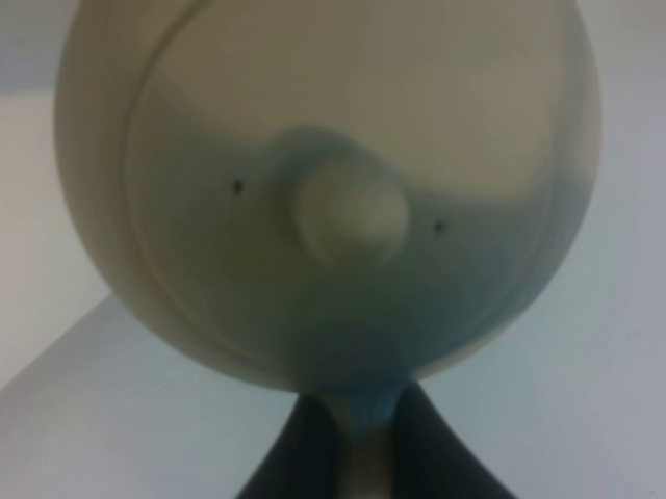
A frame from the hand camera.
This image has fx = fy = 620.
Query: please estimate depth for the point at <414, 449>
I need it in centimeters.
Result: 9.2 cm
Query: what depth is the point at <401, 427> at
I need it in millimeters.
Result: 101 mm
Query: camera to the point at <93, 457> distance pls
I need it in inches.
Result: 13.6 in
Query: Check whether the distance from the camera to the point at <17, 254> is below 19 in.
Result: yes
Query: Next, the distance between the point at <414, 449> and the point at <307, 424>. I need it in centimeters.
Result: 1.7 cm
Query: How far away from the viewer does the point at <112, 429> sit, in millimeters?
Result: 335 mm
